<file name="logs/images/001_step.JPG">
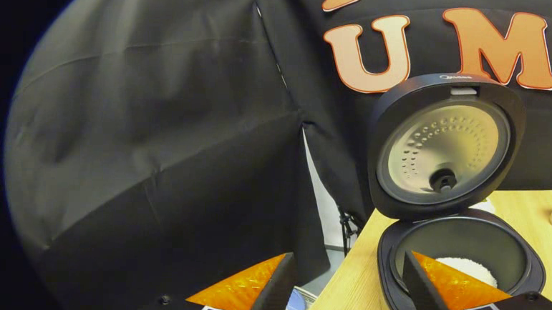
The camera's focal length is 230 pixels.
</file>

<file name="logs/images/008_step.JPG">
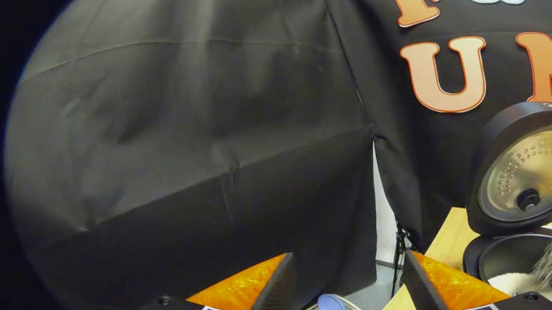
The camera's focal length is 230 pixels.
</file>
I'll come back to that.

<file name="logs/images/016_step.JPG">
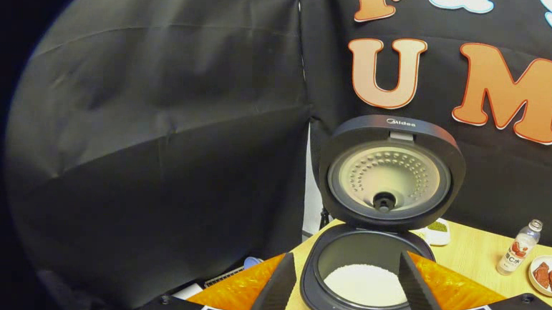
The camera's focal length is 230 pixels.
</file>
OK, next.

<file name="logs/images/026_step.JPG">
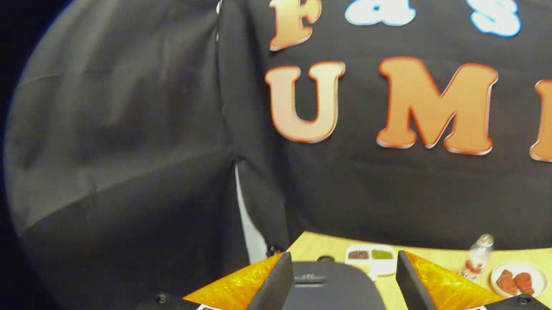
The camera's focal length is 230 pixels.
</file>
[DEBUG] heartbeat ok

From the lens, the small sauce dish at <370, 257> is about 594 millimetres away.
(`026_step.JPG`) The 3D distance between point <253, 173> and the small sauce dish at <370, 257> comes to 701 millimetres.
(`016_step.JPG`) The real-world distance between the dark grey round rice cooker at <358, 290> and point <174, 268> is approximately 754 millimetres.
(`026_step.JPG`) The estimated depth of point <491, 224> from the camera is 452 millimetres.
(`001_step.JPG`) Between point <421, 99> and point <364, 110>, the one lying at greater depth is point <364, 110>.
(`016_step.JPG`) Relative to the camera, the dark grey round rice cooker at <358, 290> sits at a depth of 344 millimetres.
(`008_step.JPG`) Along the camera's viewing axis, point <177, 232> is 441 millimetres out.
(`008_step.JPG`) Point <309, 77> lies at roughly 769 millimetres from the camera.
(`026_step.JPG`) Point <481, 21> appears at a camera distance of 364 millimetres.
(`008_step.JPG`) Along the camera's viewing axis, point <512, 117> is 148 millimetres out.
